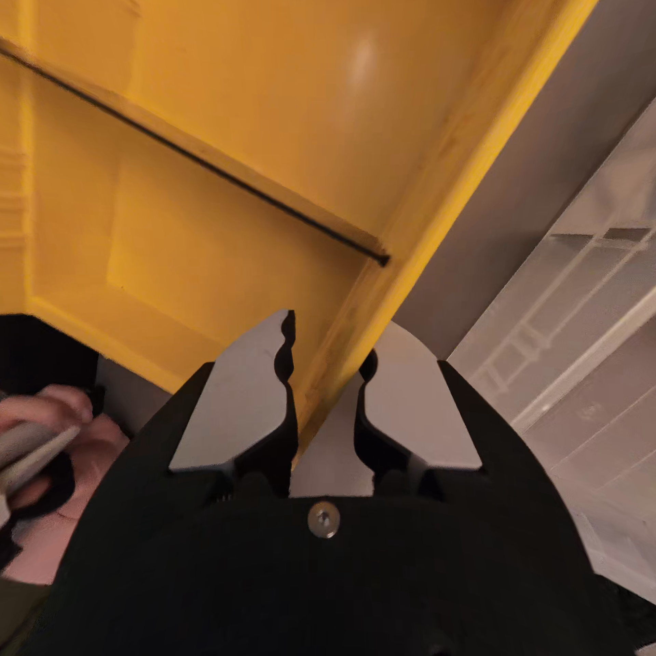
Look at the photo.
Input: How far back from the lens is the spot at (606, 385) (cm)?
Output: It's about 17.5 centimeters away.
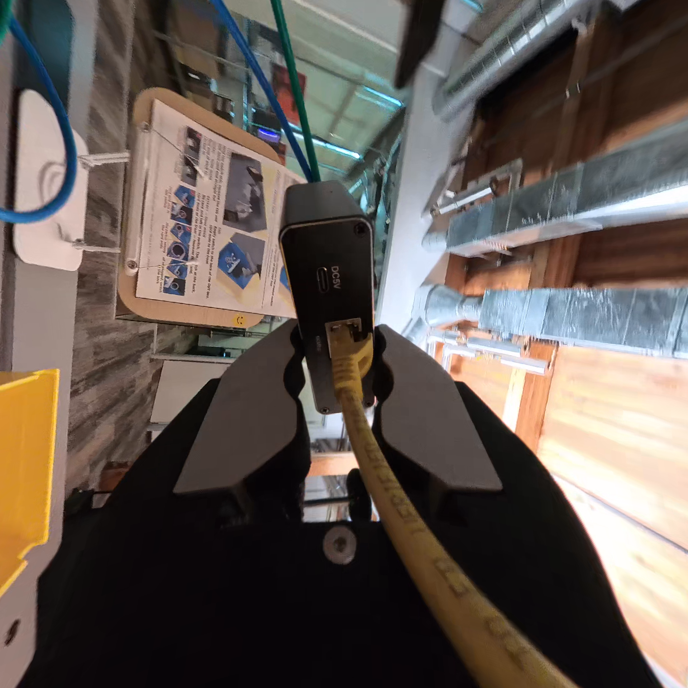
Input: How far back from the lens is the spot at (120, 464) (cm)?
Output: It's about 256.8 centimeters away.
